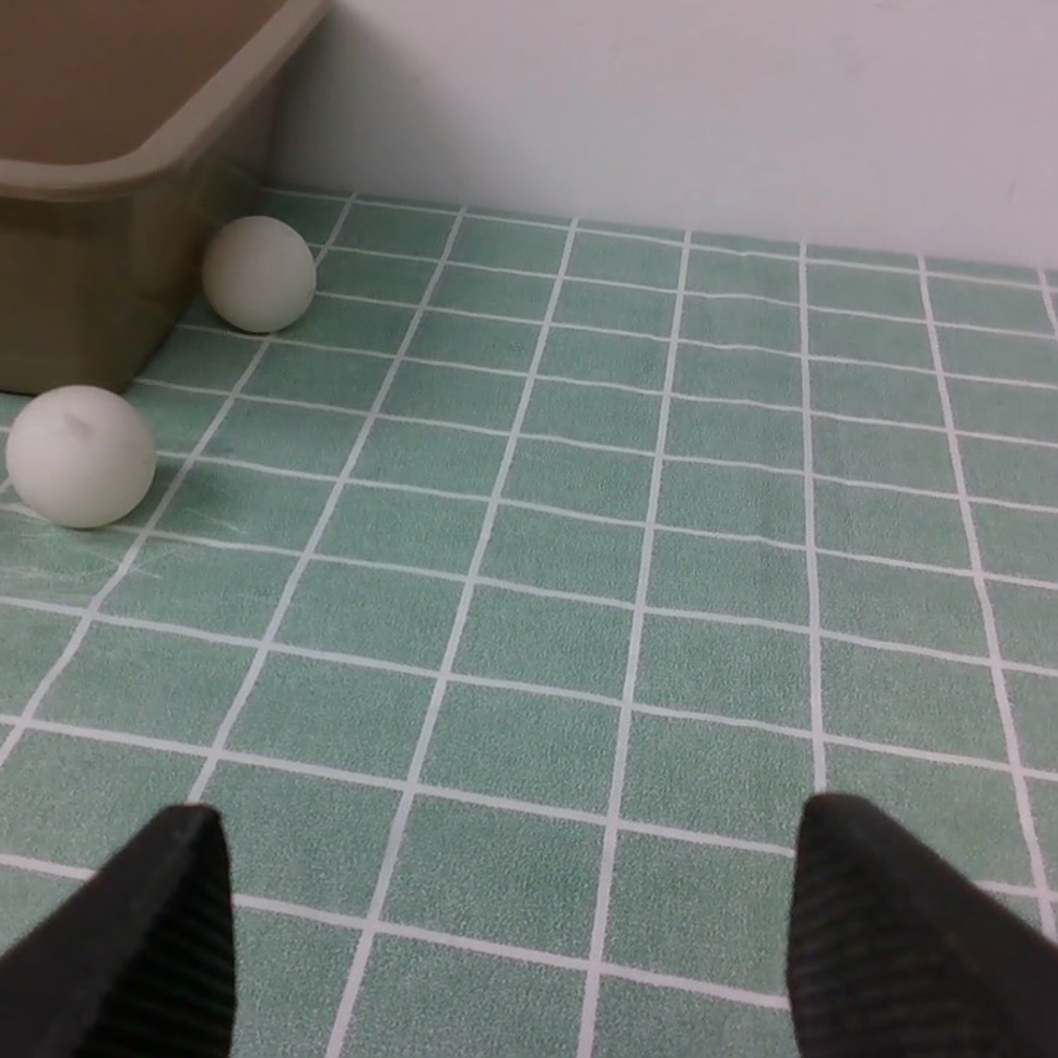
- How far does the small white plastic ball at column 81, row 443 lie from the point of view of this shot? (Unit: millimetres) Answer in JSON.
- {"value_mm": 354}
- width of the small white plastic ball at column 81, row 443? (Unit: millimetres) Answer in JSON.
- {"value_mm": 39}
